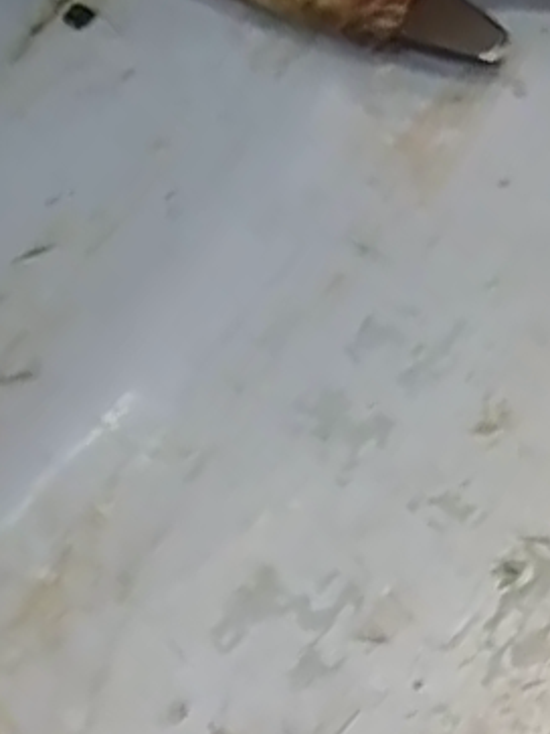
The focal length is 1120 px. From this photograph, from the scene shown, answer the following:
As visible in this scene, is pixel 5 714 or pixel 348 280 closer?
pixel 5 714

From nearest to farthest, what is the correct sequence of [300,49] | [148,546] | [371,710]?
1. [371,710]
2. [148,546]
3. [300,49]

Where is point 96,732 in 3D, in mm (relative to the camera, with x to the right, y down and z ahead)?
(-45, 92, 282)

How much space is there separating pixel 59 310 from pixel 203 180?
60mm

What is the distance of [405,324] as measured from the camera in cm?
32.5

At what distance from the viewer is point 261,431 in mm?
314

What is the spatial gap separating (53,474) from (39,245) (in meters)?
0.076

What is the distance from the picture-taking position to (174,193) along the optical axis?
35.6 centimetres

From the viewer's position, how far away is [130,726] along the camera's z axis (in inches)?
11.08

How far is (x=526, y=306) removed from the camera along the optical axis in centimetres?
32.4

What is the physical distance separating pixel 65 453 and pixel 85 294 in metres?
0.051

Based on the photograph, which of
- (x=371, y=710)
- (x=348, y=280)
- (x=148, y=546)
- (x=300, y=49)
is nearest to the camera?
(x=371, y=710)

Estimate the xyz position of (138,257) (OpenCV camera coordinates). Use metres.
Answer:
(-0.040, -0.032, 0.345)

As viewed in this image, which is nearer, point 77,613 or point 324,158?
point 77,613

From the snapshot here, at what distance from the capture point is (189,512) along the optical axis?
1.008 feet

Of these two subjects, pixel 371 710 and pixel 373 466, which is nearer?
pixel 371 710

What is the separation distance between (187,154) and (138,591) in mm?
141

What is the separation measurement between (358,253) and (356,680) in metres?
0.127

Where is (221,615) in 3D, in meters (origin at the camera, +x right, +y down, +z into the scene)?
(-0.014, 0.065, 0.293)

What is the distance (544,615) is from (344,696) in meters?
0.056

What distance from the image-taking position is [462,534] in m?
0.295

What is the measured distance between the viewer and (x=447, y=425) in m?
0.308

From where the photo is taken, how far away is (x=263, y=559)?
11.75 inches
